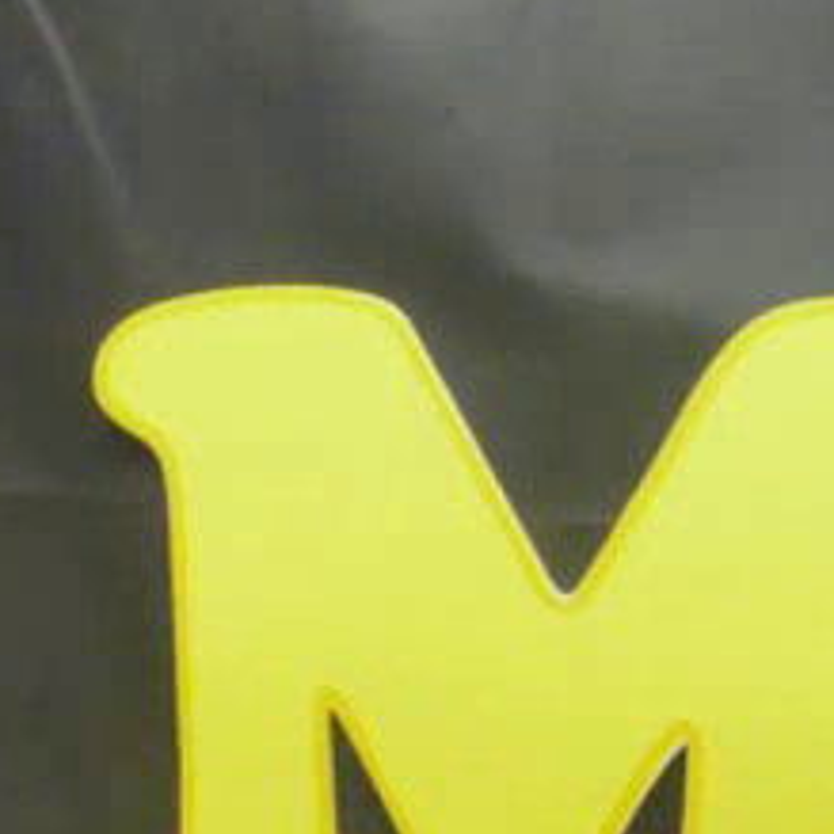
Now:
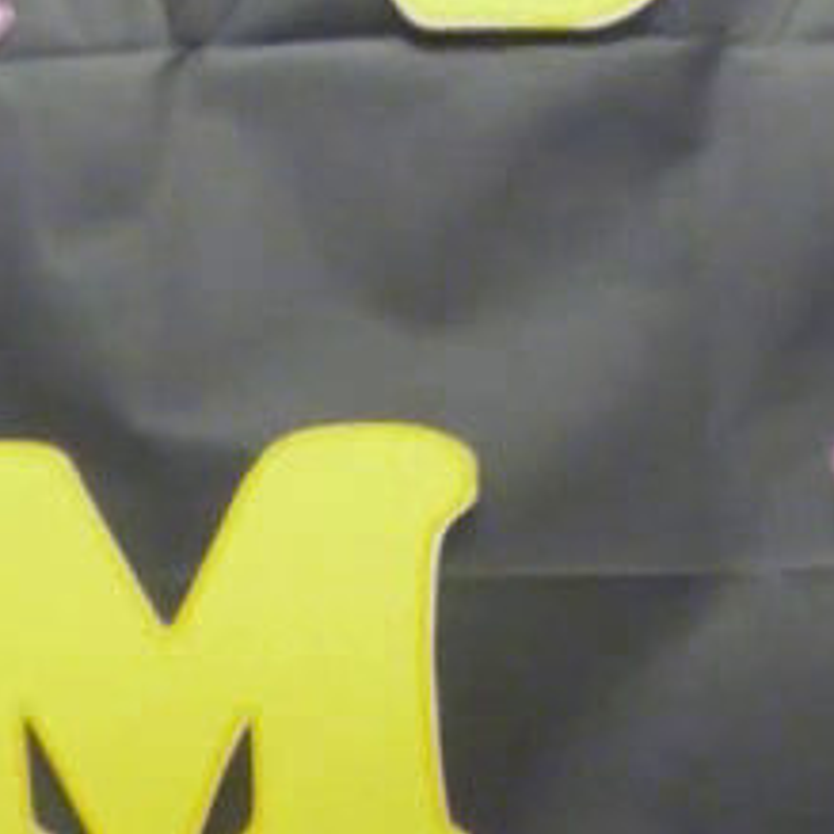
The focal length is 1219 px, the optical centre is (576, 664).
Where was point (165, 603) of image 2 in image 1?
[565, 553]
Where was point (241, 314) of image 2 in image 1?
[687, 103]
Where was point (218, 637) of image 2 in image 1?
[649, 610]
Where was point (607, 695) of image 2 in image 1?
out of view
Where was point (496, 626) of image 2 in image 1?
out of view
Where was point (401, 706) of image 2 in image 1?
out of view
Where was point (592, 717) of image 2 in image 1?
out of view
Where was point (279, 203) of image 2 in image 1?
out of view
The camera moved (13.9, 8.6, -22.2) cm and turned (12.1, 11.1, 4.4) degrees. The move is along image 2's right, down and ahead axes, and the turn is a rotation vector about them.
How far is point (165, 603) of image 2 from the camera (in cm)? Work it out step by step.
In image 1: (565, 553)
Lens distortion: too large to triangulate
Estimated depth ~ 64.1 cm
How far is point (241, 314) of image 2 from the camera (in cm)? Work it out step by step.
In image 1: (687, 103)
Lens distortion: too large to triangulate
Estimated depth ~ 65.5 cm
